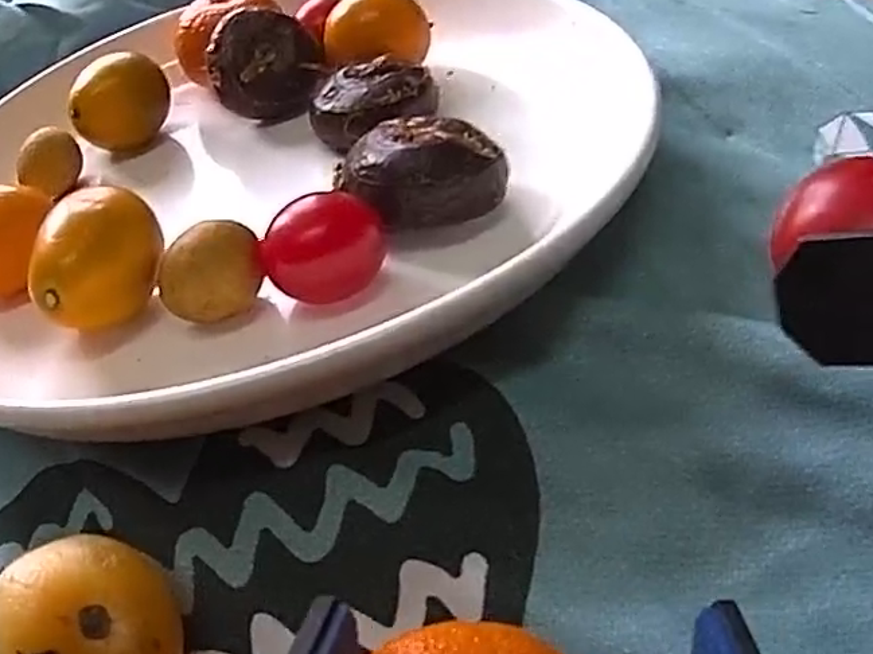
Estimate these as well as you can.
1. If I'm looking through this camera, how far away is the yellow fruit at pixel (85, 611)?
5.0 inches
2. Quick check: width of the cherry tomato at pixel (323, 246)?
1.1 inches
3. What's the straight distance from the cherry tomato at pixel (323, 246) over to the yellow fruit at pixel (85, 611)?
4.1 inches
